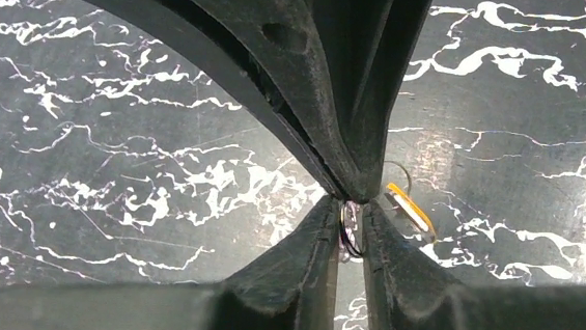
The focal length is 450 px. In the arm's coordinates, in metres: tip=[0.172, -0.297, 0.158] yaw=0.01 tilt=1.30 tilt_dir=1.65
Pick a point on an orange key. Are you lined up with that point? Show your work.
Orange key: at (408, 209)
Where the gripper would land if it went straight down: (348, 203)
Error right in the picture ≈ 0.001 m
Error up in the picture ≈ 0.038 m
Picture right, in the arm's axes = (cos(yaw), sin(yaw)) = (cos(0.01), sin(0.01)) = (1.000, 0.010)
Picture up, in the arm's axes = (-sin(yaw), cos(yaw)) = (-0.010, 1.000)
Move = error right * picture right + error up * picture up = 0.001 * (1.000, 0.010) + 0.038 * (-0.010, 1.000) = (0.001, 0.038) m
Target = tip + move = (0.172, -0.297) + (0.001, 0.038) = (0.173, -0.259) m
Distance to move = sqrt(0.001^2 + 0.038^2) = 0.038 m
Lined up (within 0.02 m)? 0.038 >= 0.02, so no
